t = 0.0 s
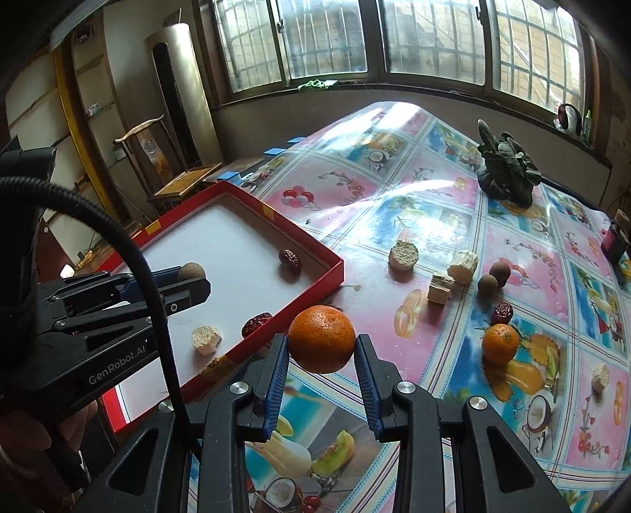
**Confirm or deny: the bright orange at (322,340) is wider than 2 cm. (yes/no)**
Yes

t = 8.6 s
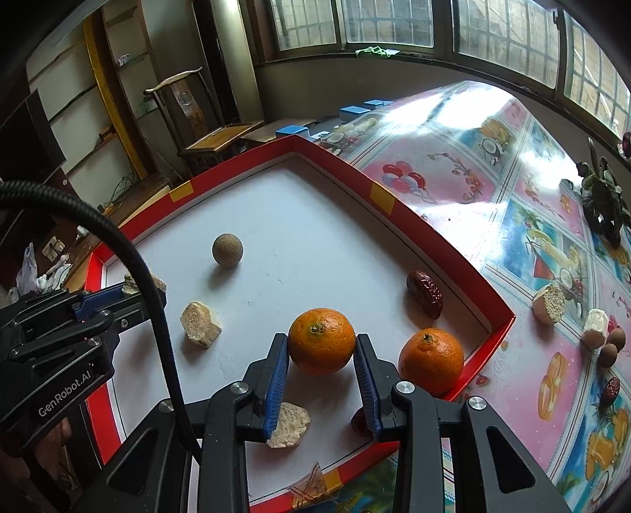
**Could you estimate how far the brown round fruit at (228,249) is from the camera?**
About 15.6 cm

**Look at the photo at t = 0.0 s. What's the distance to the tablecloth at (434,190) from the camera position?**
About 33.3 cm

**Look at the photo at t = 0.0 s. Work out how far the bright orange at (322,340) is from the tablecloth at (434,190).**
About 33.6 cm

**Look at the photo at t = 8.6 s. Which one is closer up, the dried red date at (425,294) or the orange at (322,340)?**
The orange

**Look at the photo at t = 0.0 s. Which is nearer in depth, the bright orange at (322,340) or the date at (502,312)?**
The bright orange

